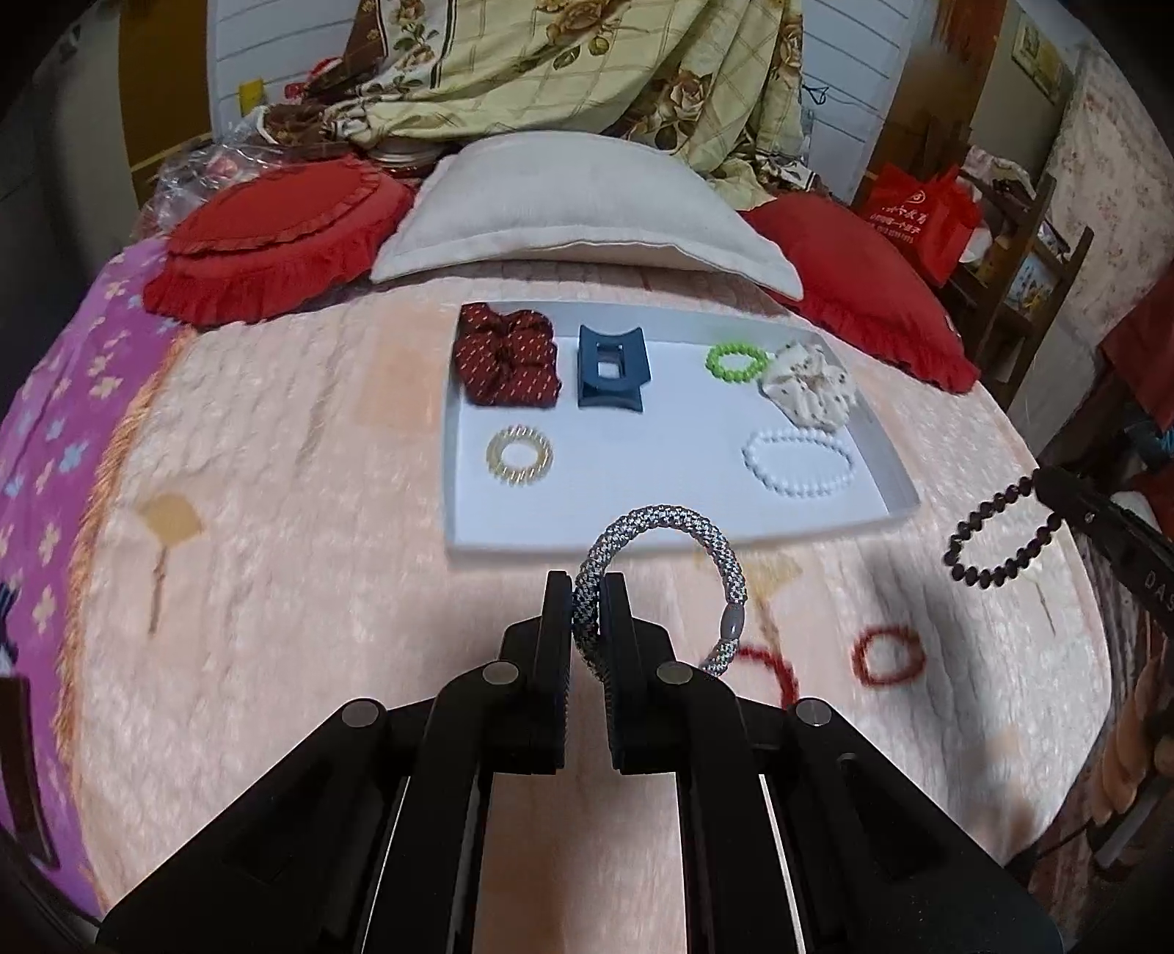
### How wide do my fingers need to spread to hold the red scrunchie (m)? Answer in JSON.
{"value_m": 0.07}

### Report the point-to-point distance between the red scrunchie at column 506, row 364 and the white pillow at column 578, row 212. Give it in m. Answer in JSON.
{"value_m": 0.18}

